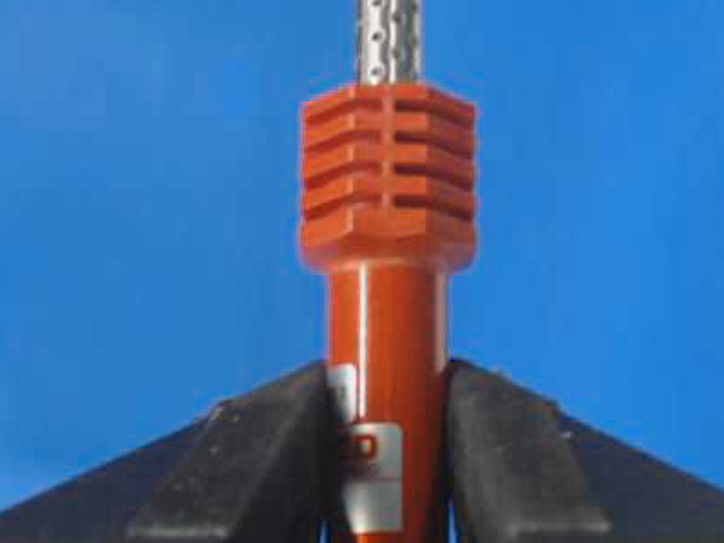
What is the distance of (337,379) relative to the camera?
0.503 feet

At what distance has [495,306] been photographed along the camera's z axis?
11.47 inches

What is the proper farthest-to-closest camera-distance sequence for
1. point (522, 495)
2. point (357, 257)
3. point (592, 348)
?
point (592, 348)
point (357, 257)
point (522, 495)

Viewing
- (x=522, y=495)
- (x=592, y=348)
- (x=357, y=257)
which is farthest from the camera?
(x=592, y=348)

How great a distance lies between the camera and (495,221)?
29.9 centimetres

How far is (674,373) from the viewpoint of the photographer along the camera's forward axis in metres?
0.28

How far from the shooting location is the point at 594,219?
292 mm

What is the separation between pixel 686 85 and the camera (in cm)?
29.9

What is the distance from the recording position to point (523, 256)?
29.4cm

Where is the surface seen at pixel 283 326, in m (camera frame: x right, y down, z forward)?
(-0.020, 0.014, 0.303)

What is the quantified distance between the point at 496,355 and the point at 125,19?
156 mm

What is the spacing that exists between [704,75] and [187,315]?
0.481 ft

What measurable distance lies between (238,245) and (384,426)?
0.17 metres

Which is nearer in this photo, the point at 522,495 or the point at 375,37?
the point at 522,495

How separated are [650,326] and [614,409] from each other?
2.2 centimetres

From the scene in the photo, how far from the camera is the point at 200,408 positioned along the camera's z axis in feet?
0.99

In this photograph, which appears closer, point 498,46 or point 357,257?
point 357,257

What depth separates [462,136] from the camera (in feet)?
0.53

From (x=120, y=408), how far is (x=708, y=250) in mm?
154

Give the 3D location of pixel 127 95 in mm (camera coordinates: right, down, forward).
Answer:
(-67, -51, 345)

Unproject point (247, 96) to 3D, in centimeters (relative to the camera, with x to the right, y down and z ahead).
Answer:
(-3.2, -4.8, 33.1)

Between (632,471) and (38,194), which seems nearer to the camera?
(632,471)
